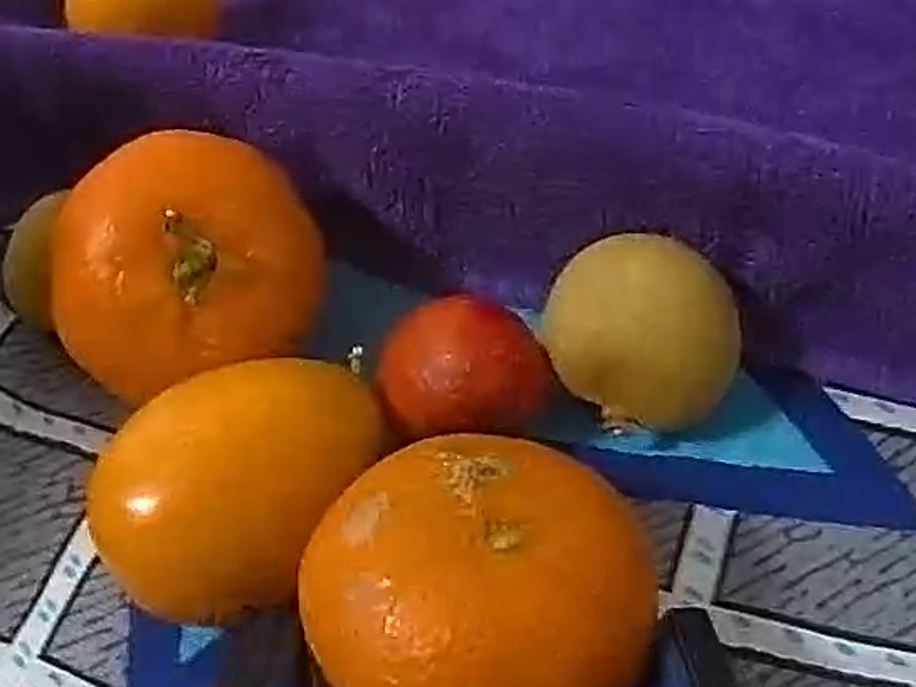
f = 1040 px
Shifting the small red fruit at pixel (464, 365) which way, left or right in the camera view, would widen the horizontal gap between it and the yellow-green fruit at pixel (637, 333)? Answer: left
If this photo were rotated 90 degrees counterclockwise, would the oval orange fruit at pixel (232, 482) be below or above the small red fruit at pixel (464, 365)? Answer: below
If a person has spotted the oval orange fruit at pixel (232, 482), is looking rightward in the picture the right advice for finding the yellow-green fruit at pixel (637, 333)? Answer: yes
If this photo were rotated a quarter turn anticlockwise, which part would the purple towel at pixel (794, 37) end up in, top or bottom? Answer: top
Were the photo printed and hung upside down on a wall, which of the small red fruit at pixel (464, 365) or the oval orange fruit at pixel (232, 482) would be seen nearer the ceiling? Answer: the oval orange fruit
